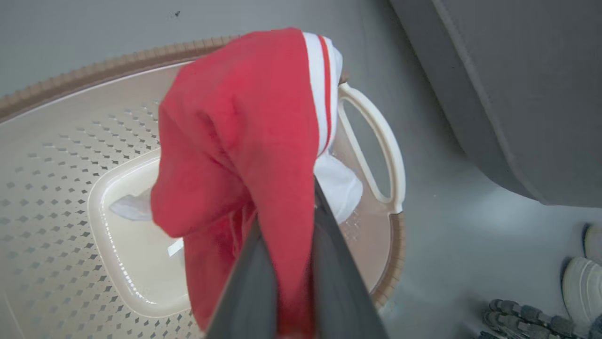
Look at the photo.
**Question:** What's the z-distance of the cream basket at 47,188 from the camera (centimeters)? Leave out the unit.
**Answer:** 18.9

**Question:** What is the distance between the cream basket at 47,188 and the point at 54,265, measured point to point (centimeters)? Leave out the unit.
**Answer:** 6.7

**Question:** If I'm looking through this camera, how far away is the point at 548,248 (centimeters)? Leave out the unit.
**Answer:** 44.4

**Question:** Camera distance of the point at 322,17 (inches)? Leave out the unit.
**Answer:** 14.4

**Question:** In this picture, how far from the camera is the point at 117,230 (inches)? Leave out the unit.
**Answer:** 9.9

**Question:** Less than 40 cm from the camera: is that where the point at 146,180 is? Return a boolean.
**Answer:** True

